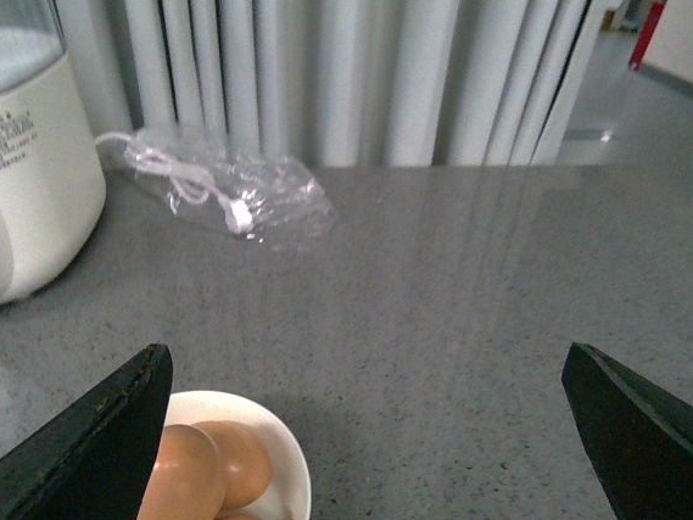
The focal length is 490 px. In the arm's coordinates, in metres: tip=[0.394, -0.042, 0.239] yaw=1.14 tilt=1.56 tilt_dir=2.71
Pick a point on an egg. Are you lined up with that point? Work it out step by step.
Egg: at (179, 482)
Where the gripper would land if lowered vertically: below the image
Gap right in the image ≈ -0.064 m
Gap up in the image ≈ 0.046 m
Image right, in the arm's axes = (cos(yaw), sin(yaw)) = (cos(1.14), sin(1.14)) = (0.418, 0.909)
Image up, in the arm's axes = (-sin(yaw), cos(yaw)) = (-0.909, 0.418)
Move = gap right · image right + gap up · image up = -0.064 · (0.418, 0.909) + 0.046 · (-0.909, 0.418) = (-0.069, -0.039) m
Goal = tip + move = (0.394, -0.042) + (-0.069, -0.039) = (0.325, -0.081) m
Distance to move = √((-0.069)² + (-0.039)²) = 0.079 m
Lined up (within 0.02 m)? 0.079 ≥ 0.02, so no
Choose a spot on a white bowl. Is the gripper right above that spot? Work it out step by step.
White bowl: at (289, 473)
Where the gripper would land if lowered vertically: below the image
Gap right in the image ≈ -0.022 m
Gap up in the image ≈ 0.075 m
Image right, in the arm's axes = (cos(yaw), sin(yaw)) = (cos(1.14), sin(1.14)) = (0.418, 0.909)
Image up, in the arm's axes = (-sin(yaw), cos(yaw)) = (-0.909, 0.418)
Move = gap right · image right + gap up · image up = -0.022 · (0.418, 0.909) + 0.075 · (-0.909, 0.418) = (-0.077, 0.011) m
Goal = tip + move = (0.394, -0.042) + (-0.077, 0.011) = (0.317, -0.031) m
Distance to move = √((-0.077)² + 0.011²) = 0.078 m
Lined up (within 0.02 m)? 0.078 ≥ 0.02, so no
